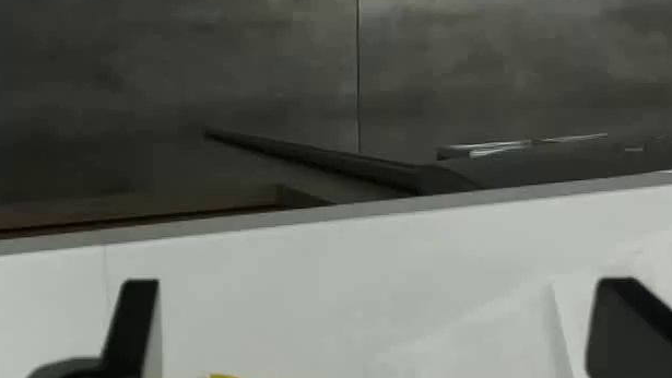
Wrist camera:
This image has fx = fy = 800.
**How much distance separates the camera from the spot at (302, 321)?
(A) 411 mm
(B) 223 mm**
(A) 411 mm

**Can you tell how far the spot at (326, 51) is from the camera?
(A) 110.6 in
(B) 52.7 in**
(B) 52.7 in

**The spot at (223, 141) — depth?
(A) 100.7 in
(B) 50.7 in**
(B) 50.7 in

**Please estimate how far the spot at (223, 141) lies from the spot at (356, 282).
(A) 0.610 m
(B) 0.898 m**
(B) 0.898 m

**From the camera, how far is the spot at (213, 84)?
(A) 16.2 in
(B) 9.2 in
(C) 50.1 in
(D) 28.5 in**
(C) 50.1 in

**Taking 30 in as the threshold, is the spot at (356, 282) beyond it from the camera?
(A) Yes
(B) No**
(B) No

